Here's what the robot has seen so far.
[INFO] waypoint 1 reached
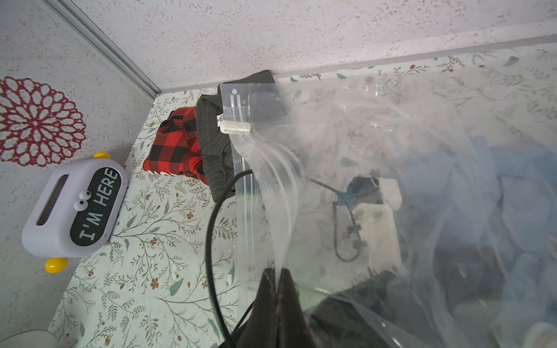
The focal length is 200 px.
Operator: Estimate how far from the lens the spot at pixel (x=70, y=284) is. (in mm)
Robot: 425
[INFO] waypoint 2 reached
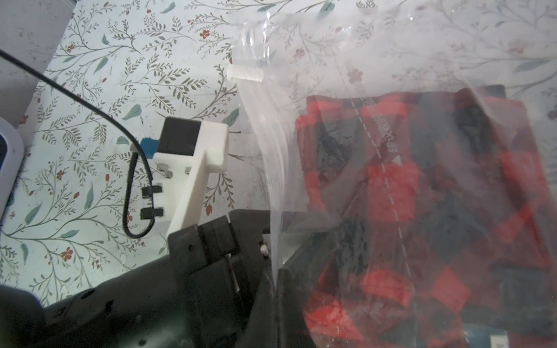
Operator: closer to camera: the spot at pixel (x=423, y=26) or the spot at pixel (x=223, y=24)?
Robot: spot at pixel (x=423, y=26)
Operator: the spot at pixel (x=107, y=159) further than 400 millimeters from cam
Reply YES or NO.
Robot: NO.
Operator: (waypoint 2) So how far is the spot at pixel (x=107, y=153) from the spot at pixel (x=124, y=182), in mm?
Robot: 53
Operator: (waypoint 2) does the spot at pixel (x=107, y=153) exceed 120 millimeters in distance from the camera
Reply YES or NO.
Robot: YES.
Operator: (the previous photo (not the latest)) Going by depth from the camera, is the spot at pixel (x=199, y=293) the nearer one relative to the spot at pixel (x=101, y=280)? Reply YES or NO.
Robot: YES.
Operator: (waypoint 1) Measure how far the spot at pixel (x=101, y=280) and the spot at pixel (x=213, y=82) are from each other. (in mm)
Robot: 522
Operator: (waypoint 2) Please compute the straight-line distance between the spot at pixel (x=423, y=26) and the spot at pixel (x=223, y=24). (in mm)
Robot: 248
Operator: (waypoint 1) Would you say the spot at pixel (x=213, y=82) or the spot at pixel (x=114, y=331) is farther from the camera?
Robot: spot at pixel (x=213, y=82)
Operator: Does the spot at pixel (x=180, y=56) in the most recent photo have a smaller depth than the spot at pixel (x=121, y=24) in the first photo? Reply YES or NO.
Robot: YES.
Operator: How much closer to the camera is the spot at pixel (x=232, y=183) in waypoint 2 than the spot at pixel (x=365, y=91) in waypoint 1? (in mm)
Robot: 175
